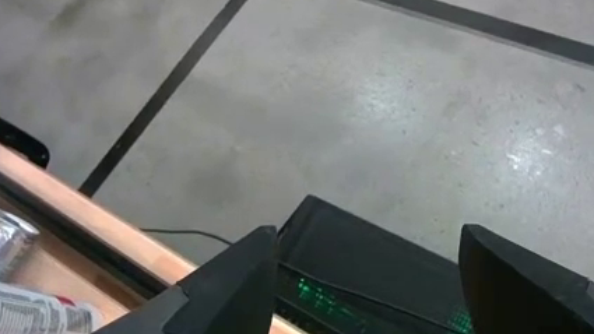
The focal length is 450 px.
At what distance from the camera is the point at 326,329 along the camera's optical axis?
71.2 cm

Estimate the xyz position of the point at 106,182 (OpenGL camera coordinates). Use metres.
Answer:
(-0.640, -0.053, -1.591)

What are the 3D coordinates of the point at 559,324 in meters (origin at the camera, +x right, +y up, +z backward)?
(0.039, -0.024, -0.064)

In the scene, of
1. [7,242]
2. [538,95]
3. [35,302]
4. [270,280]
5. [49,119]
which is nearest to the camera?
[270,280]

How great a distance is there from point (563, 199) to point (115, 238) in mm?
1118

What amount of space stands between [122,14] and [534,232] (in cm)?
176.9

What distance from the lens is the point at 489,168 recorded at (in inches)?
48.84

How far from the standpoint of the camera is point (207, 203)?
56.84 inches

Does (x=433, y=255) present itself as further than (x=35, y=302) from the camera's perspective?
Yes

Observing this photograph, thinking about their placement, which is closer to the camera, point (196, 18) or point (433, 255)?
point (433, 255)

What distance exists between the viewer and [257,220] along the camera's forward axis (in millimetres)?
1371

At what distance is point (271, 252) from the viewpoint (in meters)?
0.10

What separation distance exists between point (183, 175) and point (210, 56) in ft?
1.58

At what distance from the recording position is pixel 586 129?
3.969ft

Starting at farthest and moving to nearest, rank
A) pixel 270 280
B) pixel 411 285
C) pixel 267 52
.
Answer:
pixel 267 52 → pixel 411 285 → pixel 270 280

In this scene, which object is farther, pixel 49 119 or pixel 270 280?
pixel 49 119

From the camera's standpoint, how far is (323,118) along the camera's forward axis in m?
1.46

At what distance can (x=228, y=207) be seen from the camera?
4.643ft

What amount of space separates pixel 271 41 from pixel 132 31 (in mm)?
622

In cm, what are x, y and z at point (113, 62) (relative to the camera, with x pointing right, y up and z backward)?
(-71.1, 41.0, -184.1)

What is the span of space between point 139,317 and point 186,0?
6.526 ft

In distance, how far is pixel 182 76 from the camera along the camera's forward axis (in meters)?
1.71

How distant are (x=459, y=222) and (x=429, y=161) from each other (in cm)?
20.3
